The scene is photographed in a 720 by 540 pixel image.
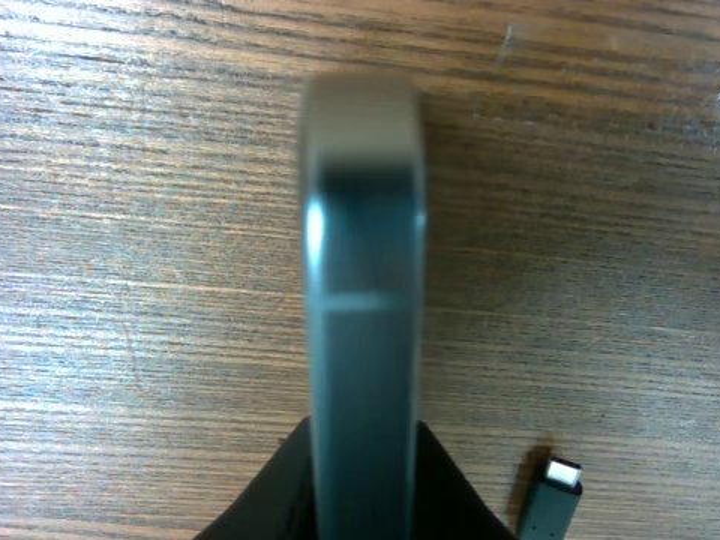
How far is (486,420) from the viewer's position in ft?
0.40

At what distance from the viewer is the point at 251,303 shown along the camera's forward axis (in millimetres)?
108

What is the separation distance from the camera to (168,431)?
0.395ft

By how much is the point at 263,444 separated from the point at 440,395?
0.05 metres

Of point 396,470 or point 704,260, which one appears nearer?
point 396,470

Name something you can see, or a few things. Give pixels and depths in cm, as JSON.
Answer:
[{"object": "phone", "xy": [365, 270], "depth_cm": 5.3}, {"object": "charger plug", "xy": [560, 480], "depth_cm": 12.5}]

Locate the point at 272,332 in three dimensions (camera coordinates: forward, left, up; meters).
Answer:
(0.111, 0.020, -0.014)

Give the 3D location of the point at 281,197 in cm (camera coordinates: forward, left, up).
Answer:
(9.9, 1.6, 1.5)

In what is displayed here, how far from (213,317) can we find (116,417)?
38mm

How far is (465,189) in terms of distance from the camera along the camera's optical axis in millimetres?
100

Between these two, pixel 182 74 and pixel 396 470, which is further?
pixel 182 74

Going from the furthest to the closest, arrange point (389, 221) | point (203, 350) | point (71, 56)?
point (203, 350)
point (71, 56)
point (389, 221)

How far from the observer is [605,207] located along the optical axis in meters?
0.10

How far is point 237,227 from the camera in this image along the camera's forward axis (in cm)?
10.2

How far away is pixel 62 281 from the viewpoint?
10.5cm

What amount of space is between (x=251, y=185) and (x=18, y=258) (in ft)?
0.17

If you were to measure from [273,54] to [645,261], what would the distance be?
3.54 inches

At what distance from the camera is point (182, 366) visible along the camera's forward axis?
11.3 centimetres
